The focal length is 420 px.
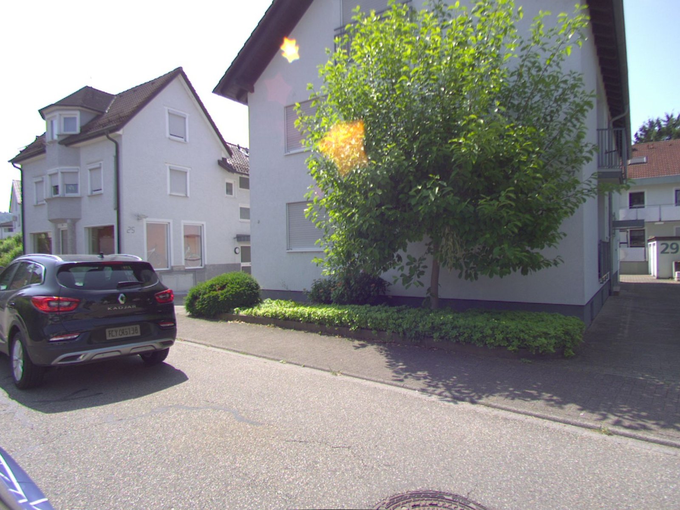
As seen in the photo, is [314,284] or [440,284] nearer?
[440,284]

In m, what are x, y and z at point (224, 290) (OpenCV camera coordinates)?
(-2.91, 0.86, 10.71)

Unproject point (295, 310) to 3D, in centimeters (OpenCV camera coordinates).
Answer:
(-91, 110, 870)

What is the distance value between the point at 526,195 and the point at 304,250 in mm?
6769

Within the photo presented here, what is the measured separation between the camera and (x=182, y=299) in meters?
5.20

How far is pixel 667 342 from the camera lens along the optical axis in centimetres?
691

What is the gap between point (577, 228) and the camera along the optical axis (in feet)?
26.0

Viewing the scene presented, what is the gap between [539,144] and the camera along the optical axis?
652 centimetres

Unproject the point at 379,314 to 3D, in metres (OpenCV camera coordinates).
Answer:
(0.69, 0.99, 7.29)

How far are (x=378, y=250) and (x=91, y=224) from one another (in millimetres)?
17035

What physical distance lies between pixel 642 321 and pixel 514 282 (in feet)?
10.4

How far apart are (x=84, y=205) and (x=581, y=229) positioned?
64.6 feet

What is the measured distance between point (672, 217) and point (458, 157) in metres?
31.2

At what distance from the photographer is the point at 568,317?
6616 millimetres

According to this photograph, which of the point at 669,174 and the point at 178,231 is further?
the point at 669,174

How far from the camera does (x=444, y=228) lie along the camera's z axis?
21.1 feet

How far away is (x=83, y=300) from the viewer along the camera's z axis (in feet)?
14.3

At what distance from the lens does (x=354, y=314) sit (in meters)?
7.58

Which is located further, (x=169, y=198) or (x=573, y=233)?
(x=169, y=198)

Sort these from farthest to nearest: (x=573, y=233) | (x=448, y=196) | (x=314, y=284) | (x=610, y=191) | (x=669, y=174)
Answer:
(x=669, y=174) > (x=314, y=284) > (x=573, y=233) > (x=610, y=191) > (x=448, y=196)

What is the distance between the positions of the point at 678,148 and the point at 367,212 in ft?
123

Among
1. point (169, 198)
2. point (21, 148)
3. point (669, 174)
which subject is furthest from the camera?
point (669, 174)

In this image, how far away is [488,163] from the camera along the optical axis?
19.9 ft
